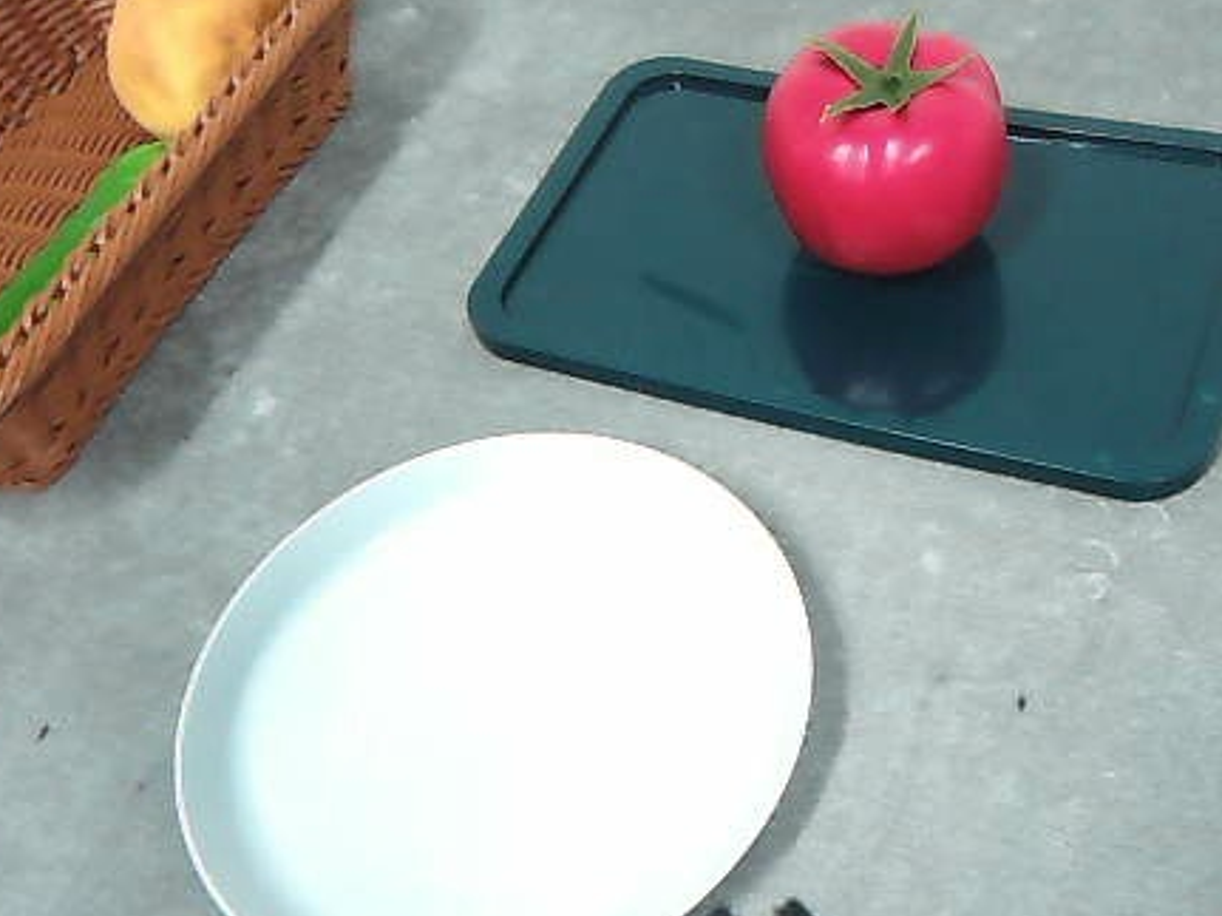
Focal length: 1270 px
How far from the camera would you say the tray is? Roughly is fine.
0.42 meters
Quick one: is the tomato under 0.031 meters wide? (Y/N)
N
What is the distance between the camera and the empty plate? Roughly is fine.
0.38 meters
Need depth of the tomato from the camera. Roughly is fine.
0.40 meters
